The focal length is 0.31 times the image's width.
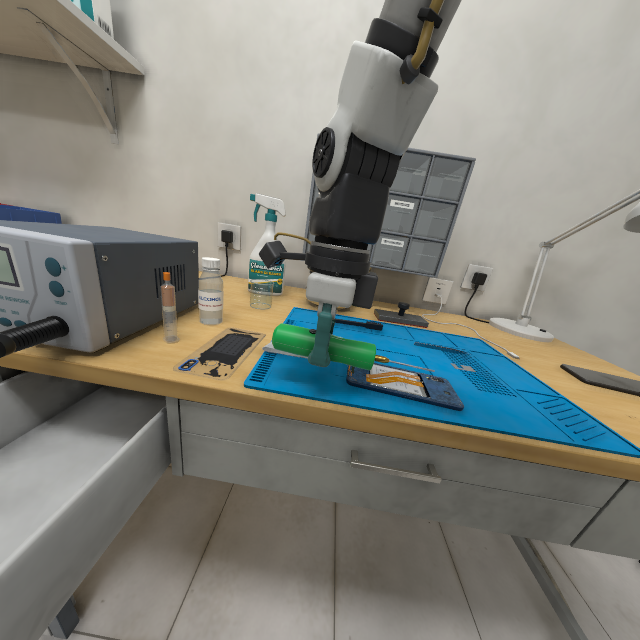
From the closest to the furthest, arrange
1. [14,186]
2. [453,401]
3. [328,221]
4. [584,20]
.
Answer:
[328,221], [453,401], [584,20], [14,186]

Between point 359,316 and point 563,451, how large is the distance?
43.9cm

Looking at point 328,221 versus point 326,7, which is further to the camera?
point 326,7

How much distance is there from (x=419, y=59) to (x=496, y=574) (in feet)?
4.182

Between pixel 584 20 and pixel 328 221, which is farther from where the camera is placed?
pixel 584 20

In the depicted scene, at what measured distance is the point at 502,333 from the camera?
0.701 m

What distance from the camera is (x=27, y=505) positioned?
263mm

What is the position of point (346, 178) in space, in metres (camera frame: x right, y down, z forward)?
(0.022, -0.117, 0.189)

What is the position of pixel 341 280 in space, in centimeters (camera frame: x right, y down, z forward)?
(2.1, -3.8, 21.8)

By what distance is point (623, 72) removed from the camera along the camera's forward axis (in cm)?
61.1

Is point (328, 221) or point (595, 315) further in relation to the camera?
point (595, 315)

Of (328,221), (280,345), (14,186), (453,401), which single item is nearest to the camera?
(328,221)

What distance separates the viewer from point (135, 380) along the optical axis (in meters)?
0.277

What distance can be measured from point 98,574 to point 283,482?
76.9 centimetres

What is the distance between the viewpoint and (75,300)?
264 mm

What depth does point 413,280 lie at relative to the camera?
2.715 feet

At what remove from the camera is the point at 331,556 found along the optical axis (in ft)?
2.380

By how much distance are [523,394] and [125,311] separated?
0.622 meters

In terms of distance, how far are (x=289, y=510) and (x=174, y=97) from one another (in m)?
1.420

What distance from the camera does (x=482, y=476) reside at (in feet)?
0.955

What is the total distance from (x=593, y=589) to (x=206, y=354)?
1416 mm

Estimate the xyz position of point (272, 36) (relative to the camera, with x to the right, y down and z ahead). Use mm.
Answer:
(-133, -793, 638)

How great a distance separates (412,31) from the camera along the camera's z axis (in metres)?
0.143
